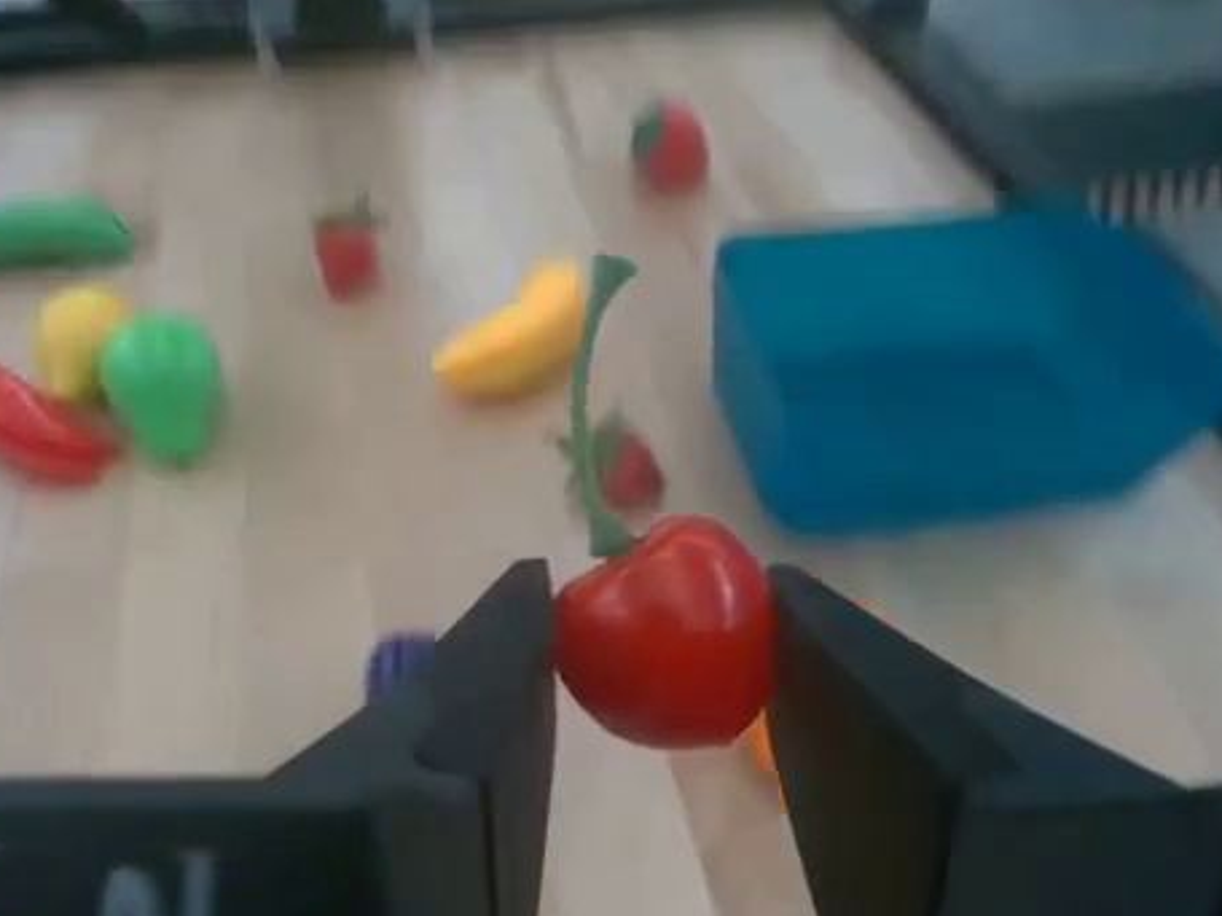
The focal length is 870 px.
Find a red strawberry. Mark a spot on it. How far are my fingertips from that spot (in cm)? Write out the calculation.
Where the fingertips would meet: pixel (648, 626), depth ≈ 10.9 cm
Red strawberry: pixel (667, 143), depth ≈ 49.0 cm
Ahead = object depth - fingertip depth = 49.0 - 10.9 = 38.1 cm
Right of the fingertips ≈ 4.8 cm
Down from the fingertips ≈ -20.7 cm
Distance = √(ahead² + right² + down²) = √(38.1² + 4.8² + (-20.7)²) = 43.6 cm
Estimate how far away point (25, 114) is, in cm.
55.3
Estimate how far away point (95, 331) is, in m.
0.376
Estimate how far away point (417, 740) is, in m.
0.065
